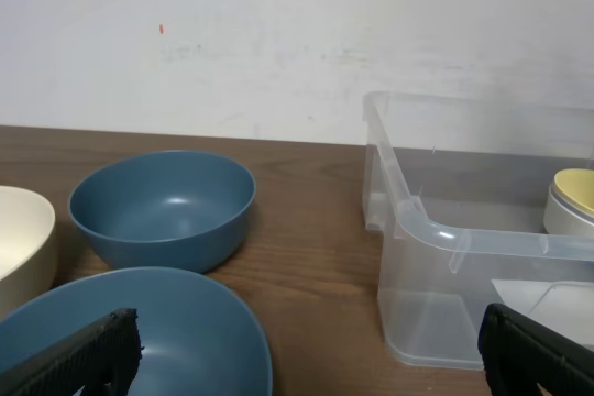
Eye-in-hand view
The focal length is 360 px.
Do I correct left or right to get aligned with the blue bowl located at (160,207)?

left

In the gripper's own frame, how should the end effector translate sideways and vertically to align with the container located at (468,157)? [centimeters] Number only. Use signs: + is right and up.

(20.4, -7.6)

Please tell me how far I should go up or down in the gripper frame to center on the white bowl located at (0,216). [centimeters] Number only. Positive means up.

-8.9

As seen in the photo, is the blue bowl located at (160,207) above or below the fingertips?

above

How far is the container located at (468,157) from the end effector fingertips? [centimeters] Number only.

41.1

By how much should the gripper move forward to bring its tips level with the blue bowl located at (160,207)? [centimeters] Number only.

28.5

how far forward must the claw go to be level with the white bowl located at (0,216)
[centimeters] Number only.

22.0

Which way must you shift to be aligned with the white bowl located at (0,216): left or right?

left

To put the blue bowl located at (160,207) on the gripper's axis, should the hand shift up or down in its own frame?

down

